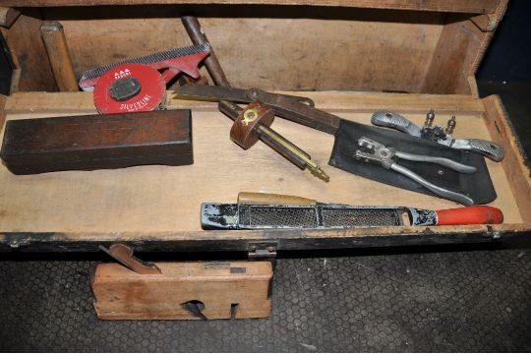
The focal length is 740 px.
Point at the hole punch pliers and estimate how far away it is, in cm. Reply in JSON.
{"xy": [390, 163], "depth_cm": 114.6}
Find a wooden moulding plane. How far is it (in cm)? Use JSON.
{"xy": [180, 289], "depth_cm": 112.9}
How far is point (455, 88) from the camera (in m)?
1.34
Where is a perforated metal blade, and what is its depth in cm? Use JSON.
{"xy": [148, 59], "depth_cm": 127.7}
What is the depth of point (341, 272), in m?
1.32
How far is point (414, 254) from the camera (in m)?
1.35
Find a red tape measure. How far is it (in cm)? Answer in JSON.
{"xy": [130, 89], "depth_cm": 117.4}
